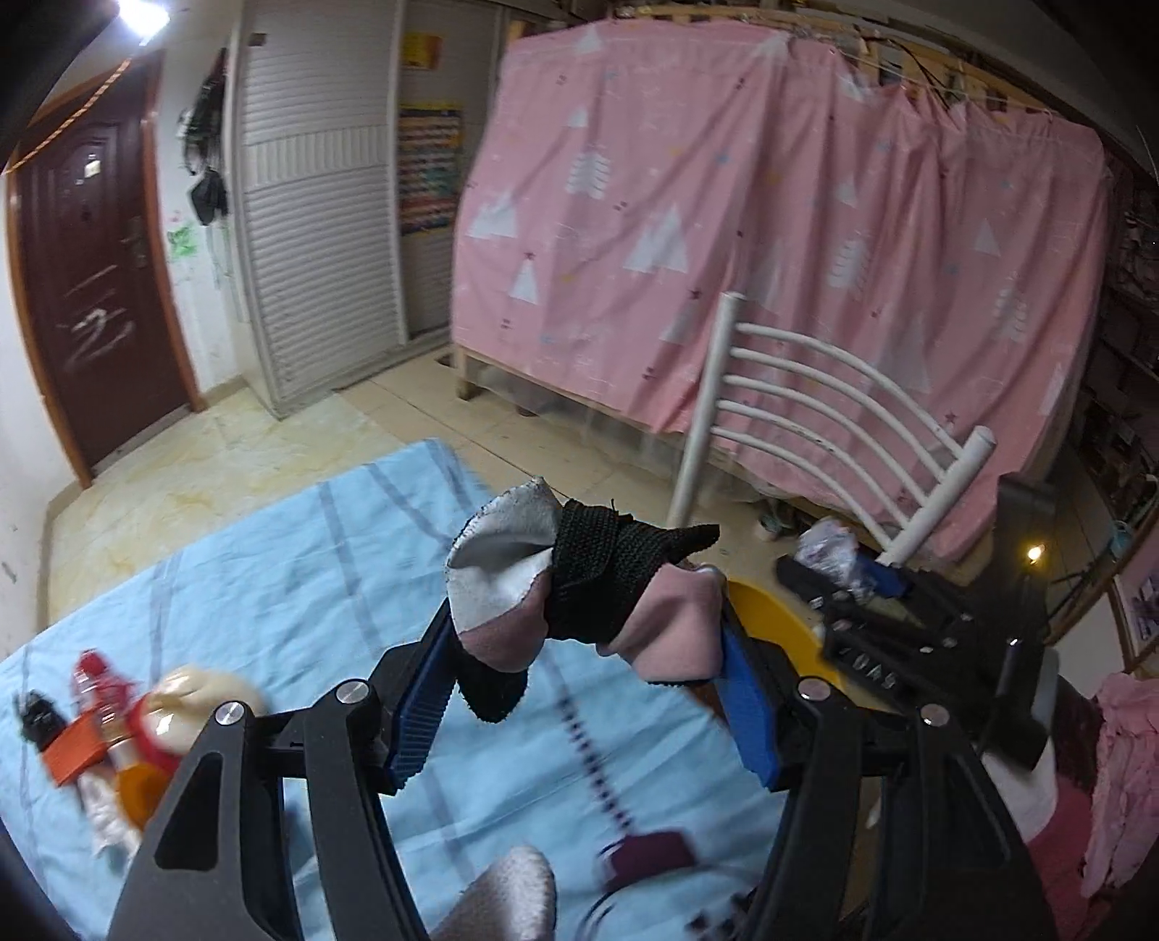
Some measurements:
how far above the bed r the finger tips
105 mm
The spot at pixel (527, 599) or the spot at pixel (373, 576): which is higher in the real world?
the spot at pixel (527, 599)
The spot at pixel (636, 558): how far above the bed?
139 mm
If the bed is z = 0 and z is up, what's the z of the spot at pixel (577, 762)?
0 mm
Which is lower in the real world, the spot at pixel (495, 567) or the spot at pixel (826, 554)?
the spot at pixel (826, 554)
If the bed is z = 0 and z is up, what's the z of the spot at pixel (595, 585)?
135 mm
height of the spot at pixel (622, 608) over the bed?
132 mm
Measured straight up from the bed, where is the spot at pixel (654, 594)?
136 mm
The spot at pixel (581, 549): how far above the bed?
140 mm
